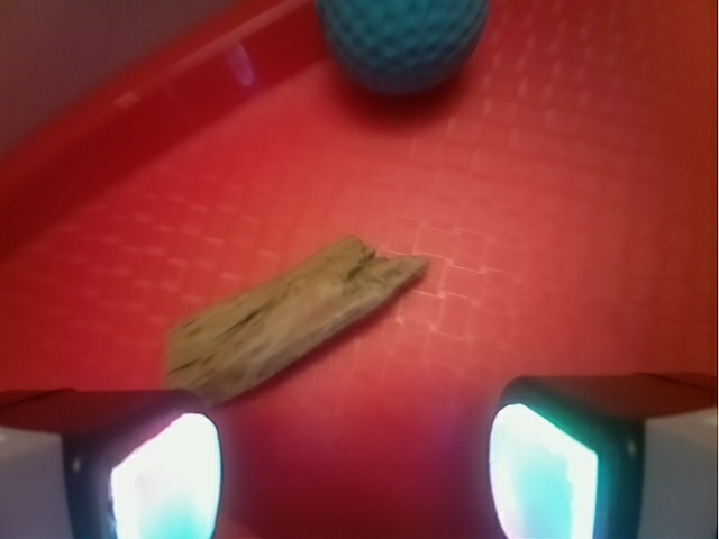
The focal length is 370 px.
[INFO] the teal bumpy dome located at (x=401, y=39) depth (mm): 80
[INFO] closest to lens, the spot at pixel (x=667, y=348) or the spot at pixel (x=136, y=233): spot at pixel (x=667, y=348)
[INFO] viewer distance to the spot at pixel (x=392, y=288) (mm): 88
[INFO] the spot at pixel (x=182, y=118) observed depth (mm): 108
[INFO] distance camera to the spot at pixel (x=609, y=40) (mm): 102
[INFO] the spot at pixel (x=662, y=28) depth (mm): 101
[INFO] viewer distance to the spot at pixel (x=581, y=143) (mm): 97
